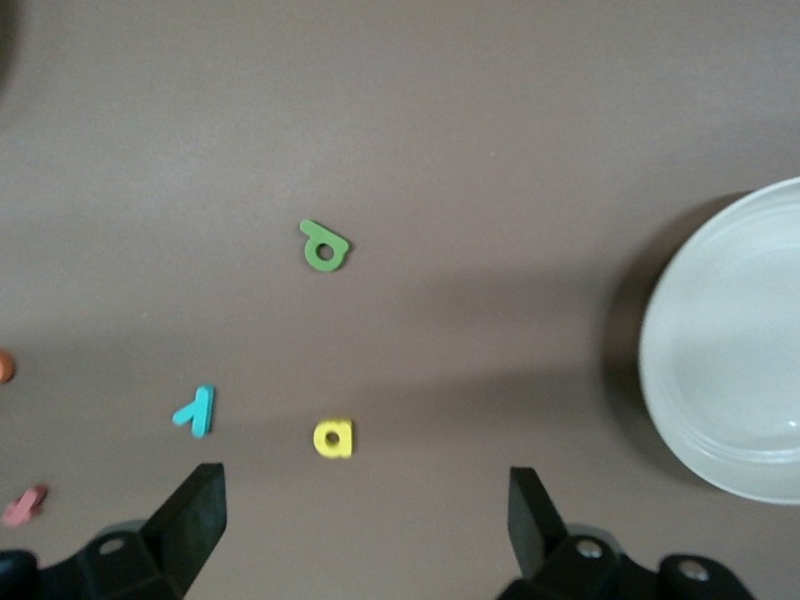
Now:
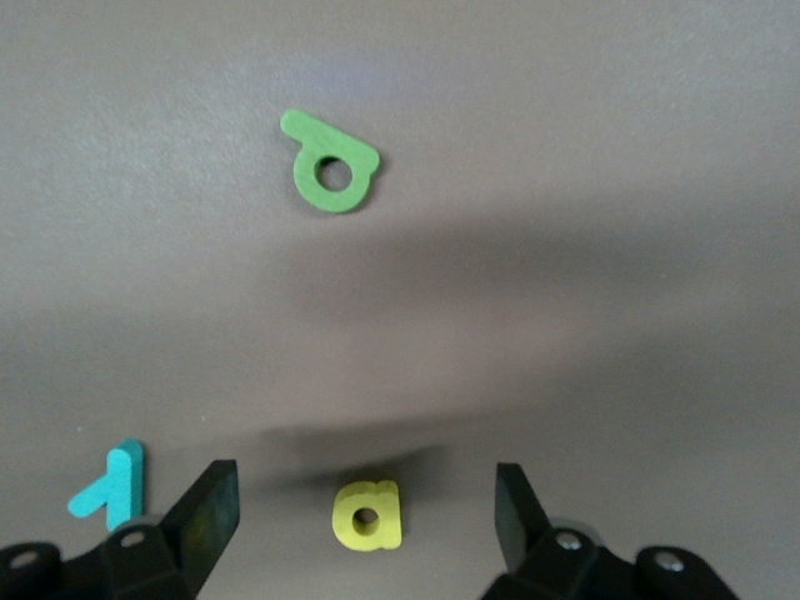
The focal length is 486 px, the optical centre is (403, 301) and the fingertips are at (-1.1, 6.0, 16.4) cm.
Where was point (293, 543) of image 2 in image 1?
[290, 449]
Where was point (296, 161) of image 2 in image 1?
[306, 245]
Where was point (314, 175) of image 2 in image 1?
[315, 252]
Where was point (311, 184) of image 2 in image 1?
[313, 256]
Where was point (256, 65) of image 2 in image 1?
[289, 195]
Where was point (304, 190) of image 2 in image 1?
[309, 259]
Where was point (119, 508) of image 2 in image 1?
[200, 419]
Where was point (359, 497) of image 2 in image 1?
[329, 425]
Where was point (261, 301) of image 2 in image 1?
[283, 315]
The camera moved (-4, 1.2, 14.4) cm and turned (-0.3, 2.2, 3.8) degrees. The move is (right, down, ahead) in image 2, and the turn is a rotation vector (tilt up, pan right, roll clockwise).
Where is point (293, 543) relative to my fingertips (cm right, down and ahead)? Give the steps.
Match in image 1: (290, 449)
Lens distortion: small
With the camera's turn undone = (290, 449) rotated by (0.3, -2.2, -3.8) degrees = (280, 455)
Disparity in y = 455 - 543 = -88 px
Pixels from centre = 455 - 301 = 154 px
Depth = (focal length * move down - pixels from centre * move ahead) / disparity = (486 * 1.2 - 154 * 14.4) / (-88) = (583.2 - 2217.6) / (-88) = -1634.4 / (-88) = 18.6 cm
Right of the camera = (x - centre x) * depth / focal length = (293 - 403) * 18.6 / 486 = -4.2 cm
Down from the camera = (y - centre y) * depth / focal length = (543 - 301) * 18.6 / 486 = 9.3 cm
Offset = (right, down, depth) - fingertips = (-4.2, 9.3, 18.6) - (-1.1, 6.0, 16.4) = (-3.1, 3.3, 2.2) cm
Between the fingers? no
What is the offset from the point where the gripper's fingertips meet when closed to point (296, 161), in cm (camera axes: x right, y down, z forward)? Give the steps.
Match in image 1: (306, 245)
Lens distortion: small
With the camera's turn undone = (306, 245) rotated by (0.3, -2.2, -3.8) degrees = (283, 249)
Disparity in y = 249 - 161 = 88 px
Pixels from centre = 249 - 301 = -52 px
Depth = (focal length * move down - pixels from centre * move ahead) / disparity = (486 * 1.2 - (-52) * 14.4) / 88 = (583.2 - (-748.8)) / 88 = 1332 / 88 = 15.1 cm
Right of the camera = (x - centre x) * depth / focal length = (296 - 403) * 15.1 / 486 = -3.3 cm
Down from the camera = (y - centre y) * depth / focal length = (161 - 301) * 15.1 / 486 = -4.3 cm
Offset = (right, down, depth) - fingertips = (-3.3, -4.3, 15.1) - (-1.1, 6.0, 16.4) = (-2.2, -10.3, -1.3) cm
Between the fingers? no
